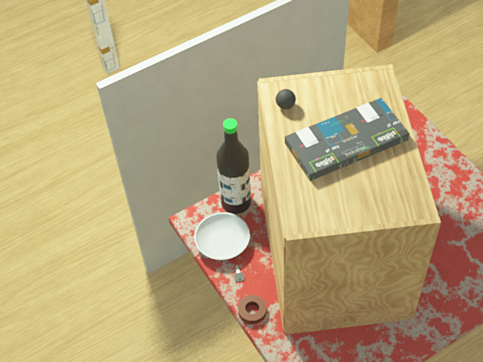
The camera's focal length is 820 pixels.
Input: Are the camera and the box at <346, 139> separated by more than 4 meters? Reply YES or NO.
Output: NO
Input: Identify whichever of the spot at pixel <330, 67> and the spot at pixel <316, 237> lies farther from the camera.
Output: the spot at pixel <330, 67>
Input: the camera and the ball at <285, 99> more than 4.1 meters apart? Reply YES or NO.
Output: NO
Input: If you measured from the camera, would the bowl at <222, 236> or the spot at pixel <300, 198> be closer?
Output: the spot at pixel <300, 198>
